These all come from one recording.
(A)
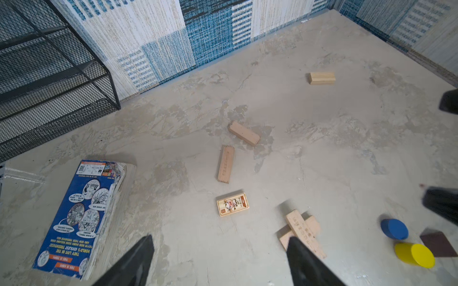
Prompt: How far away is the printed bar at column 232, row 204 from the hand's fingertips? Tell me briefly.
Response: Around 23.5 centimeters, I'd say.

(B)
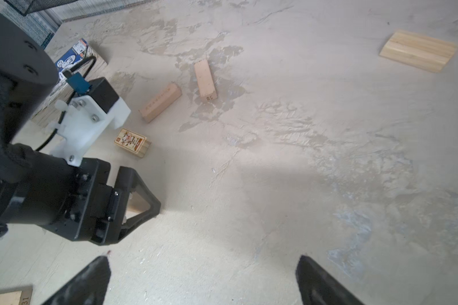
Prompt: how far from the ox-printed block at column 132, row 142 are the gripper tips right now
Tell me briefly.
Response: approx 25.2 centimeters

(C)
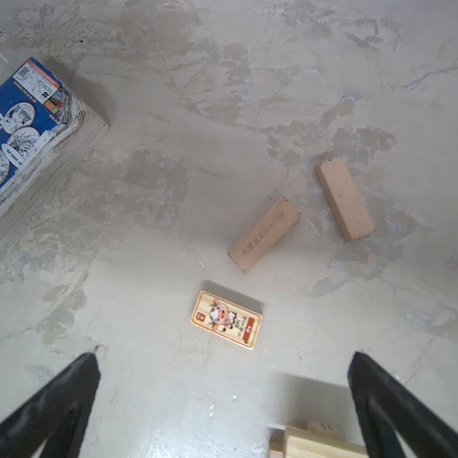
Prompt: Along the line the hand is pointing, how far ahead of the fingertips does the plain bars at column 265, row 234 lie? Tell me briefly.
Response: Around 14.9 centimeters to go.

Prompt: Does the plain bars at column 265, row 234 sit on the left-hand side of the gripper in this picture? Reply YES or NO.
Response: NO

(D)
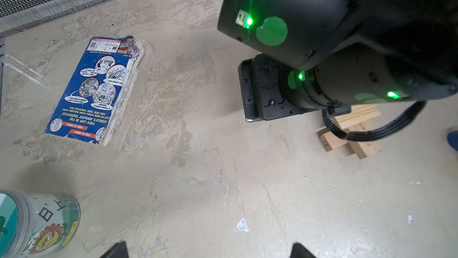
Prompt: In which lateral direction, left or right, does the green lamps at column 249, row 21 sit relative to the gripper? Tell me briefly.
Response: The green lamps at column 249, row 21? right.

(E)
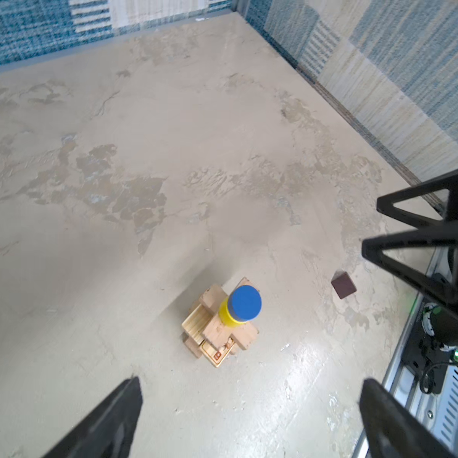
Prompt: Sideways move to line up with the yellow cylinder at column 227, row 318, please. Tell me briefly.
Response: About 2.1 centimeters to the left, I think.

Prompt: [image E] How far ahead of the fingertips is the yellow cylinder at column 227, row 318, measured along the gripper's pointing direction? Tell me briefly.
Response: That'd be 12.6 centimeters.

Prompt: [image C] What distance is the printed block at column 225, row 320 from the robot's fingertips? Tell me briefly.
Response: About 13.5 centimeters from the printed block at column 225, row 320.

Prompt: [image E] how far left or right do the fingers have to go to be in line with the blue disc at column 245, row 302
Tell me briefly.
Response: Estimate: 0.3 centimeters to the left.

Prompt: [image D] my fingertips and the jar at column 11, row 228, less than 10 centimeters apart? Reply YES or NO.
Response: NO

